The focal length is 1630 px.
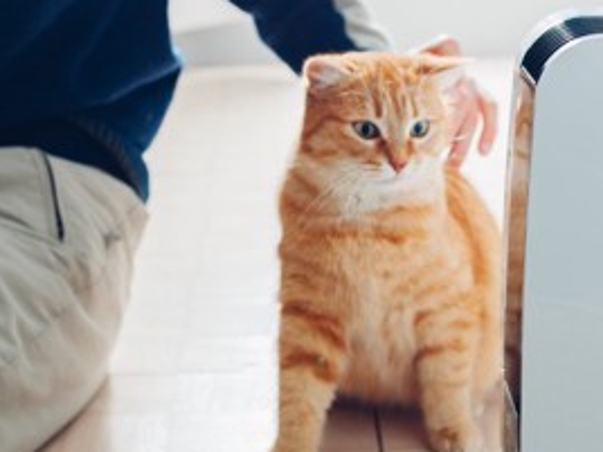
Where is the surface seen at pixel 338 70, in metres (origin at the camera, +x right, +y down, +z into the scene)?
(0.03, -0.12, 1.22)

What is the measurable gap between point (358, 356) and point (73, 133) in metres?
0.31

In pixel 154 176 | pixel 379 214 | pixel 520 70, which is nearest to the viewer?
pixel 520 70

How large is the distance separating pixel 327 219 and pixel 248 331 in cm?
37

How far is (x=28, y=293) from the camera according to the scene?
4.29 ft

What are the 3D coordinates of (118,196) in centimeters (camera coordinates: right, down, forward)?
(-16, -3, 142)

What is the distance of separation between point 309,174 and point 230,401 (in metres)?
0.28

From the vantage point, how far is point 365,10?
1430 mm

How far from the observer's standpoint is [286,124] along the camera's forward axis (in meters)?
2.38

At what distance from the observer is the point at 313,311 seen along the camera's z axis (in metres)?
1.29

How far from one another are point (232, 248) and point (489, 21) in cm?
107

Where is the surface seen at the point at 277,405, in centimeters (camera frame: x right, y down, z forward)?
(-2, 15, 135)

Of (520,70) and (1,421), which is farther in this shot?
(1,421)

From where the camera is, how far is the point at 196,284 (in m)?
1.75

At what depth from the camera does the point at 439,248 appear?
1.28 meters

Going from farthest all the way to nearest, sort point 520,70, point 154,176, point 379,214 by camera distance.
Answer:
point 154,176
point 379,214
point 520,70

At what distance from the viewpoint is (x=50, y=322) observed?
132cm

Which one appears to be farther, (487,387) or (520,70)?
(487,387)

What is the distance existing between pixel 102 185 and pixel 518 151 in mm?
479

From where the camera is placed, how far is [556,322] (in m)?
1.01

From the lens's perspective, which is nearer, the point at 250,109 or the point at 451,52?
the point at 451,52

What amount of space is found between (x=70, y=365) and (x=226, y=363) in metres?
0.22

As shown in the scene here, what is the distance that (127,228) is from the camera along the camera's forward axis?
1.43m
